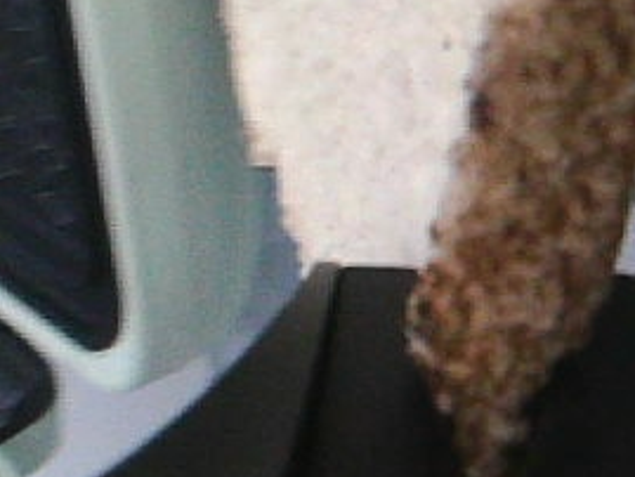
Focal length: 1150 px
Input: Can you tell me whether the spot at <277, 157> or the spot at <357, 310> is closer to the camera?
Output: The spot at <357, 310>.
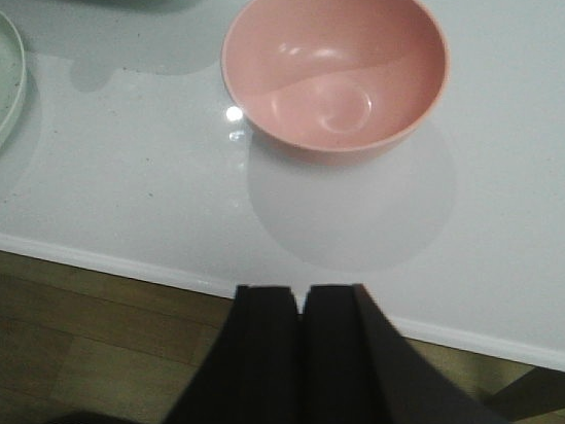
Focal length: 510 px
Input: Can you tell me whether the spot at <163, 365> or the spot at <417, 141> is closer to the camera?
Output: The spot at <417, 141>.
